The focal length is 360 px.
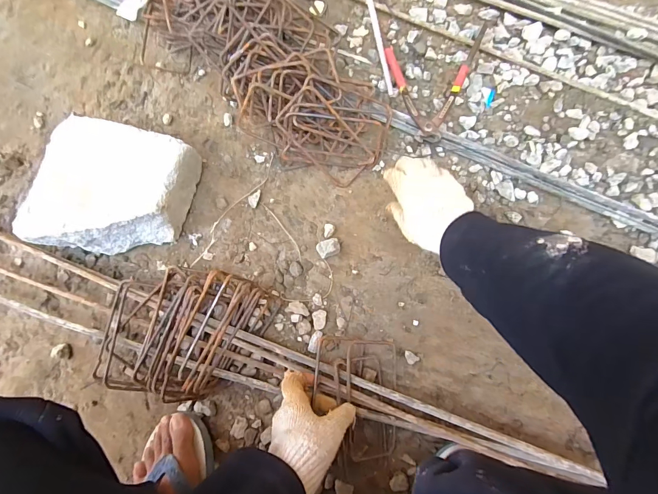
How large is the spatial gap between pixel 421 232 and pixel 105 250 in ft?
1.513

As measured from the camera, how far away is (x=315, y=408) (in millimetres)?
461

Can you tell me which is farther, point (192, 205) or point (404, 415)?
point (192, 205)

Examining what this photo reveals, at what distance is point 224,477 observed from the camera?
0.350 m

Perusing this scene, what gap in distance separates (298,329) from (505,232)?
0.305 metres

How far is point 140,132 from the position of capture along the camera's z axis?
0.504 meters

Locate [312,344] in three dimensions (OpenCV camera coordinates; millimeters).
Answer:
(-24, 138, 512)

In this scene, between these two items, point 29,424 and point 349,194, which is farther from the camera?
point 349,194

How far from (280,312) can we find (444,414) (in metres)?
0.255

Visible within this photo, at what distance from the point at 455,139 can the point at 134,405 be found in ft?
2.024

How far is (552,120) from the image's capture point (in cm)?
55.4

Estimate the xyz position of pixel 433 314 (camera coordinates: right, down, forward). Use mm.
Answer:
(152, 98, 525)

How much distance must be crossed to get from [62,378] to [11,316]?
0.138 meters

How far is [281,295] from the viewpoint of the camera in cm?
53.4

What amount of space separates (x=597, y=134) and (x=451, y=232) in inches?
13.38

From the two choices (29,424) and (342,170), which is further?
(342,170)

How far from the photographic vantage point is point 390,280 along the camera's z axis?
531 millimetres

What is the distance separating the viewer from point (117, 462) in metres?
0.518

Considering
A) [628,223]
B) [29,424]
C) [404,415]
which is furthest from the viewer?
[628,223]

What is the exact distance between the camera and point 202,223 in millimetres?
560

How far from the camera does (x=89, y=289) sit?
55.9 centimetres

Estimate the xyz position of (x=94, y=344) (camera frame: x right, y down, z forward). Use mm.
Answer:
(-358, 149, 553)

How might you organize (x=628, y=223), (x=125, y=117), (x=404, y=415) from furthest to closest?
(x=125, y=117)
(x=628, y=223)
(x=404, y=415)
